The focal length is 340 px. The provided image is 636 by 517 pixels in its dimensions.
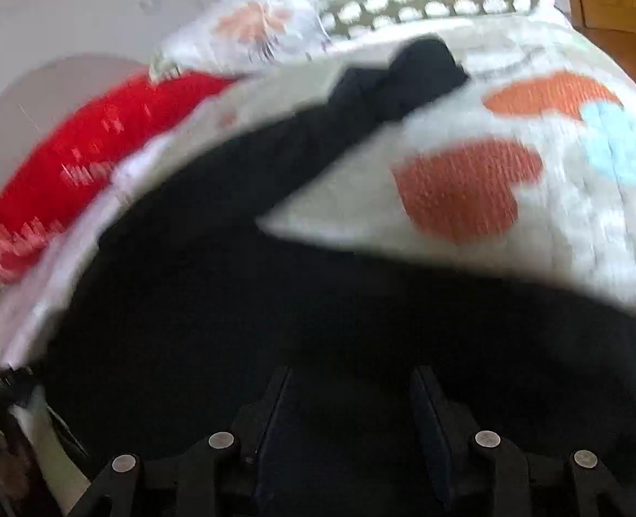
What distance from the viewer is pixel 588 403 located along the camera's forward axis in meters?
0.083

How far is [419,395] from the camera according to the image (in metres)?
0.097

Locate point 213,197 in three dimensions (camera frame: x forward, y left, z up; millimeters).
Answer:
(248, 80, 48)

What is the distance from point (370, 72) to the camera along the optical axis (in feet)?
0.807

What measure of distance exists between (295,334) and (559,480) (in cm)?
13.1

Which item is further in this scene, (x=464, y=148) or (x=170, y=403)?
(x=464, y=148)

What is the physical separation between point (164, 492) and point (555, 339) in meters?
0.140

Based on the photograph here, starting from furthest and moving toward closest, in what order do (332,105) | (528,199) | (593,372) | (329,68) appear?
1. (329,68)
2. (332,105)
3. (528,199)
4. (593,372)

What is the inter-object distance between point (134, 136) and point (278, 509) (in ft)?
2.760

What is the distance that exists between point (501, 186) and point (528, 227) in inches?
1.27

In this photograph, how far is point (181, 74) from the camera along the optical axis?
0.679m

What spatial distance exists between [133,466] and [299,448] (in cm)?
7.7

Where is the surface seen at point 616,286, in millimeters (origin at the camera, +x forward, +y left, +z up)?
(102, -127, -8)

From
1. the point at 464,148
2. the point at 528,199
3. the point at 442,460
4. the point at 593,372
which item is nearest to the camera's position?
the point at 442,460

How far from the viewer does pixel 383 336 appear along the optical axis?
0.465ft

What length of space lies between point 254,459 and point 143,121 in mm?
842

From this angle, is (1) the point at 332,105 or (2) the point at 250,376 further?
(1) the point at 332,105

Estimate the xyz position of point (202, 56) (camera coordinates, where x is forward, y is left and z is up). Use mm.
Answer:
(621, 263, 451)

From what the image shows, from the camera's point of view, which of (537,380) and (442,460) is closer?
(442,460)

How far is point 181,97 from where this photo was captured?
2.299ft

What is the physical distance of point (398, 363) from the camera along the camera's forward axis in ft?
0.431

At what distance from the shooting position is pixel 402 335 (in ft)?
0.454

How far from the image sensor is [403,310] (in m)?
0.145
